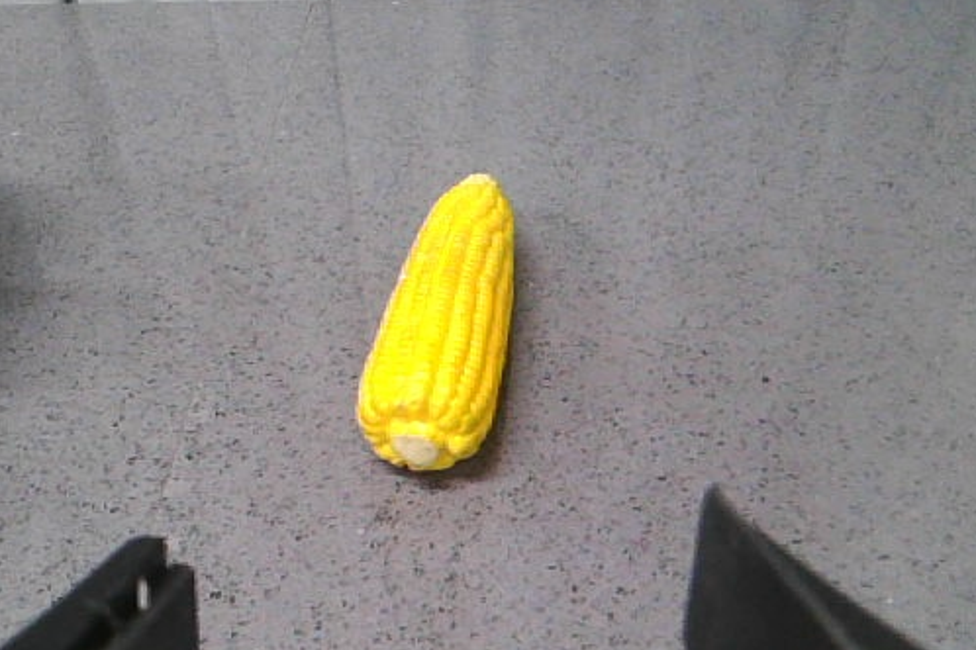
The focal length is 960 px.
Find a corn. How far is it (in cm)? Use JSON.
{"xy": [430, 384], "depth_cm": 34.1}
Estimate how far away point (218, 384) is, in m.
0.41
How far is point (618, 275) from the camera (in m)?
0.46
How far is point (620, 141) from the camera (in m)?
0.55
